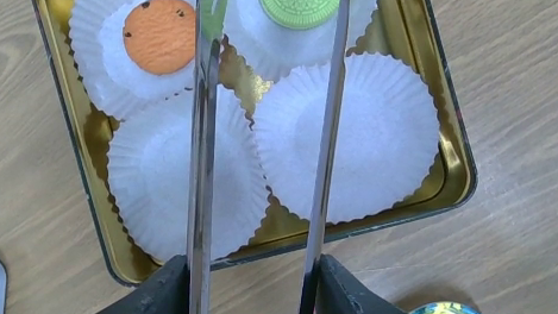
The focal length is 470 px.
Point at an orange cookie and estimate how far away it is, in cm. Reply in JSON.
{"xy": [160, 29], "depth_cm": 24.7}
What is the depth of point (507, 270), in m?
0.245
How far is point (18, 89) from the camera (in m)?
0.275
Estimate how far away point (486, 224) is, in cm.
24.4
